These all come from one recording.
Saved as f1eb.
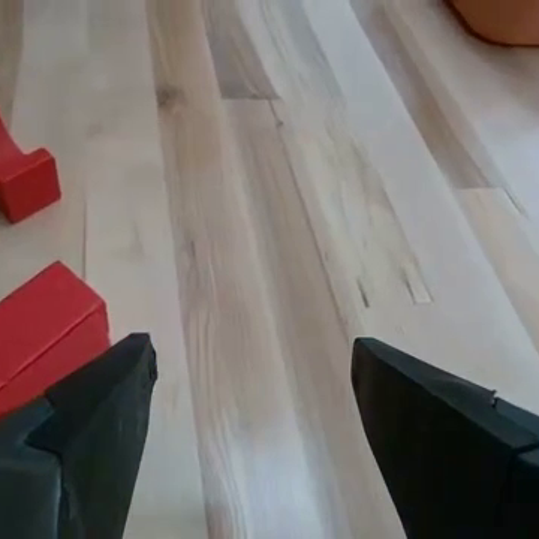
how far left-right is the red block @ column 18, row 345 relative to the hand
Looks like 8.2 cm to the left.
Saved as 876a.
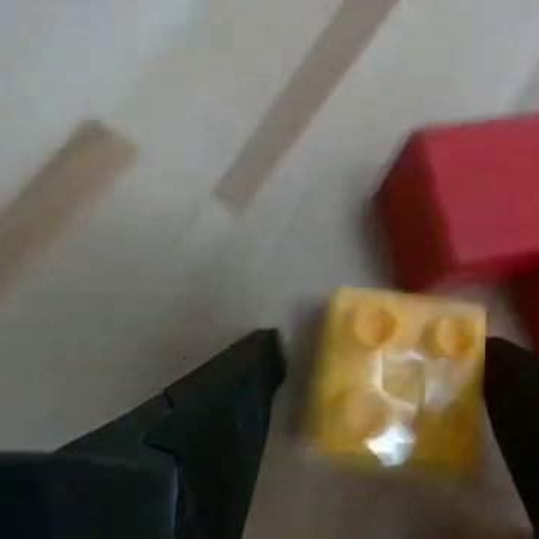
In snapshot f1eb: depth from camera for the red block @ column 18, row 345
The camera is 18.0 cm from the red block @ column 18, row 345.
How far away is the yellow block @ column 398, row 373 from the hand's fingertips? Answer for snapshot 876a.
1.6 cm in a straight line.
